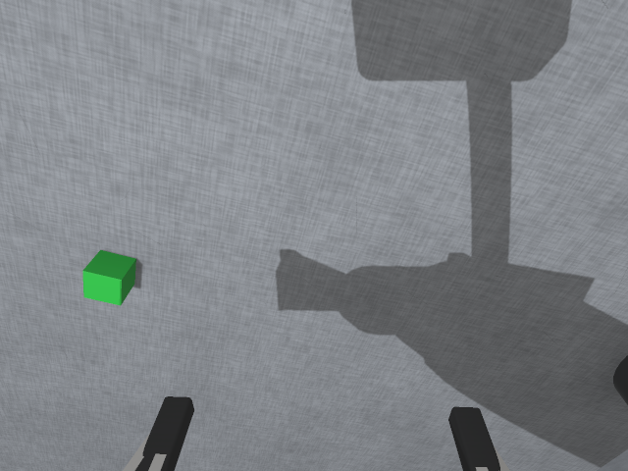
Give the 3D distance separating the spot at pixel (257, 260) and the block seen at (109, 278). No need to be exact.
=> approximately 0.08 m
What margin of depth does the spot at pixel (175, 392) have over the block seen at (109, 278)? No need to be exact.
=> approximately 0.09 m
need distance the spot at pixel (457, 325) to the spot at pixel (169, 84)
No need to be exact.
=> approximately 0.23 m
